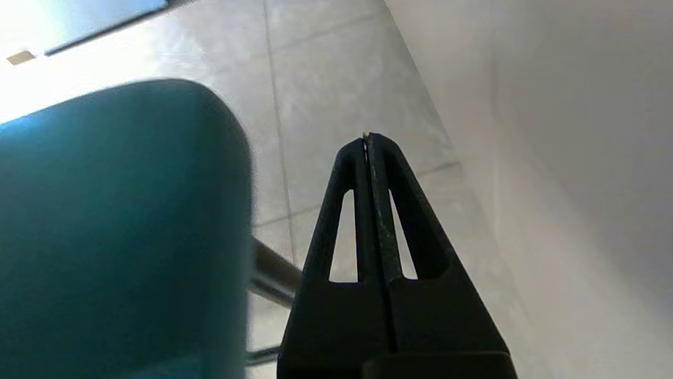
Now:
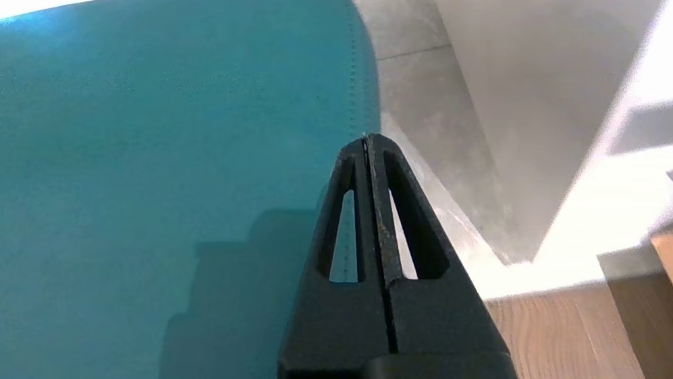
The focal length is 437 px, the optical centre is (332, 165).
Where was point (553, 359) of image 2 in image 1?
out of view
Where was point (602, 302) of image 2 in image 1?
out of view
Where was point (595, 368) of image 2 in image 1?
out of view
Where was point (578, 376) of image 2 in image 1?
out of view
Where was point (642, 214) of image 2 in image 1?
out of view
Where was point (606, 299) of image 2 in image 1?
out of view
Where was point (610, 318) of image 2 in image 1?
out of view
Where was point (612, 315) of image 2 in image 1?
out of view
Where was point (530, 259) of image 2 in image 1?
out of view
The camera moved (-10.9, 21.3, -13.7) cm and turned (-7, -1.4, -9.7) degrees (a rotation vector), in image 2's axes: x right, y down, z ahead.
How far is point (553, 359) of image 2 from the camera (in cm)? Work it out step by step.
Same point in image 1: out of view, so can't triangulate
Depth by eye ≈ 63.3 cm
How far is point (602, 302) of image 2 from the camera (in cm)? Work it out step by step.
Same point in image 1: out of view, so can't triangulate
Depth by eye ≈ 65.9 cm
